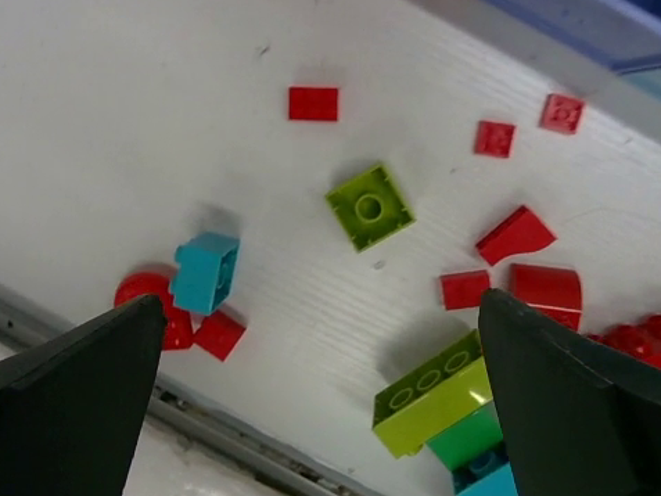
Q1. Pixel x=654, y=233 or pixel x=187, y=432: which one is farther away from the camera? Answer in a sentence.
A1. Of pixel x=654, y=233 and pixel x=187, y=432, the one with the larger depth is pixel x=187, y=432.

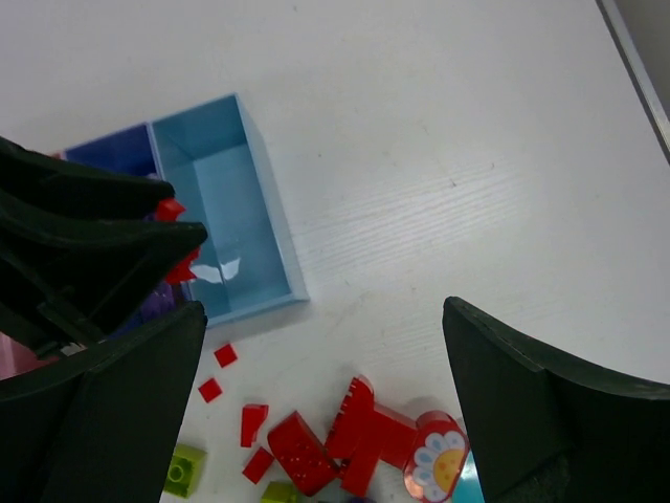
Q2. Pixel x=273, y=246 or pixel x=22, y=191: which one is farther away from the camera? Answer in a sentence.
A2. Of pixel x=273, y=246 and pixel x=22, y=191, the one with the larger depth is pixel x=273, y=246.

